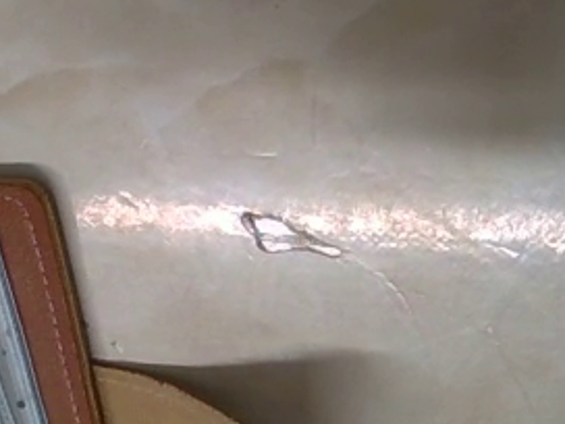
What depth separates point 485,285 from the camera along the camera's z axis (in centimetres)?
13.4

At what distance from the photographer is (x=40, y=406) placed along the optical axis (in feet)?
0.54

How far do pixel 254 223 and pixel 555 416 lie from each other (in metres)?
0.06

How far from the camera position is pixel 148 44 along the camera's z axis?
0.13m

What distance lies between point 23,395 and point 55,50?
0.239ft

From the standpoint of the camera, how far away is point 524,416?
0.472 feet

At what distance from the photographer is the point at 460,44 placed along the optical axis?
11.7cm

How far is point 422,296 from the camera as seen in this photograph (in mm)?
138

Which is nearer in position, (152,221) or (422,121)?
(422,121)

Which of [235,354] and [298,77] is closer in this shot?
[298,77]

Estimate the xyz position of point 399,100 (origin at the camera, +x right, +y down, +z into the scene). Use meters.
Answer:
(0.017, -0.017, 0.123)

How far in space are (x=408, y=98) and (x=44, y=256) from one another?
0.07 meters

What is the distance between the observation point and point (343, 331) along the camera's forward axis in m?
0.14

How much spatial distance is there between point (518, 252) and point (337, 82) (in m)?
0.04

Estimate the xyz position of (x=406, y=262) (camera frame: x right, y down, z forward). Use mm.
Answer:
(20, 8, 135)

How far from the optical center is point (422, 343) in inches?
5.59

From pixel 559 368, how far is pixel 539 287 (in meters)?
0.02

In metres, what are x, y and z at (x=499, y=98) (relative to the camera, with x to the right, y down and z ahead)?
(0.031, -0.016, 0.119)

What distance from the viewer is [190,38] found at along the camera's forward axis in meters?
0.13
